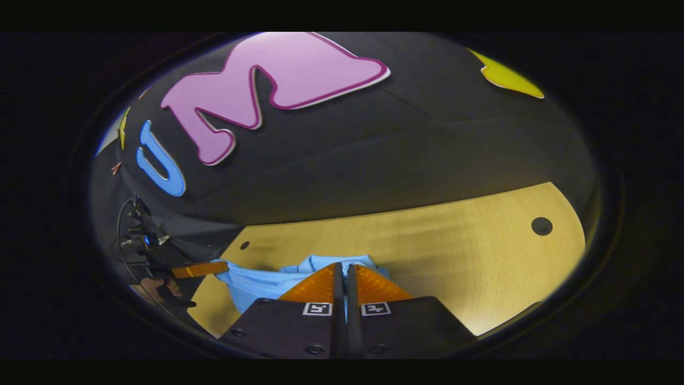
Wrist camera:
Prompt: Tell me the distance from the viewpoint to the point at (214, 241). Give it in m.
Response: 0.662 m

Prompt: what is distance of the point at (234, 156) to the camera
Give it in m.
Response: 0.260 m

Prompt: In this image, which is closer: the point at (363, 154) or the point at (308, 253)?
Response: the point at (363, 154)

